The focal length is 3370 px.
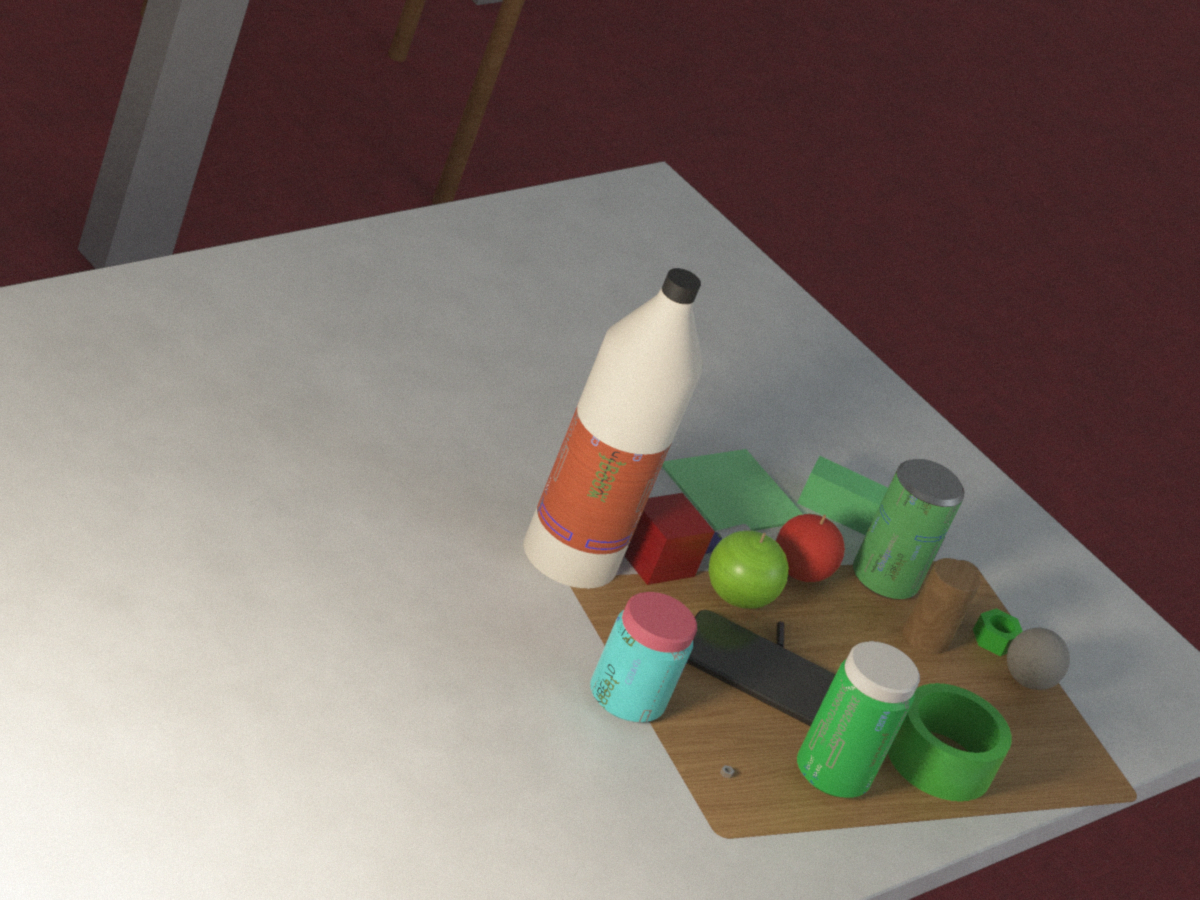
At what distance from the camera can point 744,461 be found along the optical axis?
320.7 cm

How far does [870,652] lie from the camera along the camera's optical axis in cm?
282.0

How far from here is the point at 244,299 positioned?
3.16m

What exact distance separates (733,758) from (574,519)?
0.834ft

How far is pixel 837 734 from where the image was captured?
282.3cm

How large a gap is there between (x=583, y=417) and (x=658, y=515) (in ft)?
0.50

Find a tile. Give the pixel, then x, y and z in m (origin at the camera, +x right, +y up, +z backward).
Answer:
[732, 490], at (0.124, -0.038, -3.163)

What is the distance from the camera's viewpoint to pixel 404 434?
10.079ft

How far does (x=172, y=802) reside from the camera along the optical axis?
8.527ft

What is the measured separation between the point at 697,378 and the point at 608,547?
18.5 centimetres

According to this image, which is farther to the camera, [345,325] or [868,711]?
[345,325]

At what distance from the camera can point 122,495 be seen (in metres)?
2.87

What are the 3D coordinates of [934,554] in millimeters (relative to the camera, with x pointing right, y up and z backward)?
(307, -96, -3094)

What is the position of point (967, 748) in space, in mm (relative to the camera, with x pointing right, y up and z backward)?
(324, -263, -2970)

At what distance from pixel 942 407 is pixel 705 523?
179.2 centimetres

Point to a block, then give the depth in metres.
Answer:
(842, 495), 3.168 metres

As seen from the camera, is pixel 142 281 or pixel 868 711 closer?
pixel 868 711

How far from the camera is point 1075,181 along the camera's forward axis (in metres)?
5.42

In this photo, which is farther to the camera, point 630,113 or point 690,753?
point 630,113
